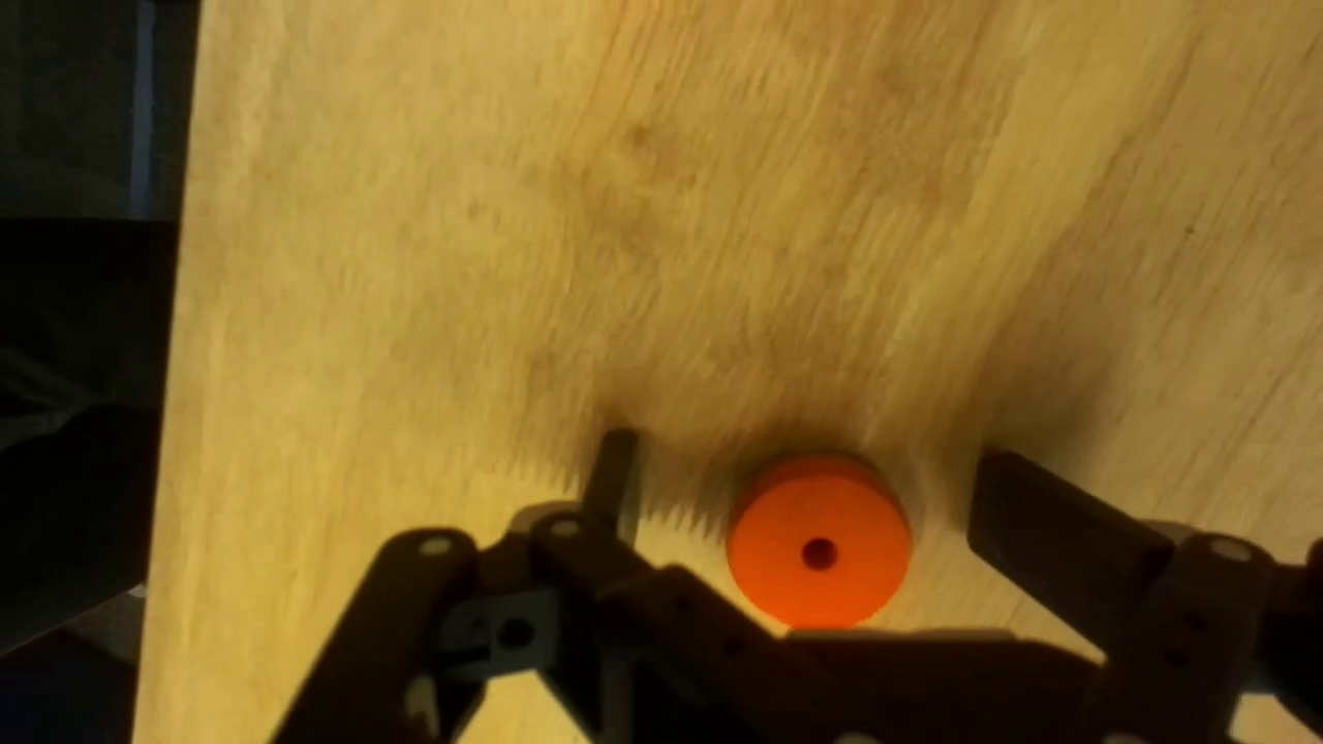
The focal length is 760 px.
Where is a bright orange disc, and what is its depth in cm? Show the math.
Location: (820, 533)
Edges: (783, 621), (861, 465)
Size in the image = √((861 − 783)² + (621 − 465)²) = 174 px
True size ≈ 3.6 cm
Depth = focal length × true size / size in the image = 760 × 3.6 / 174 = 15.7 cm
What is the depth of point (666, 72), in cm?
13.5
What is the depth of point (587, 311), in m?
0.150
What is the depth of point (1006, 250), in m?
0.139
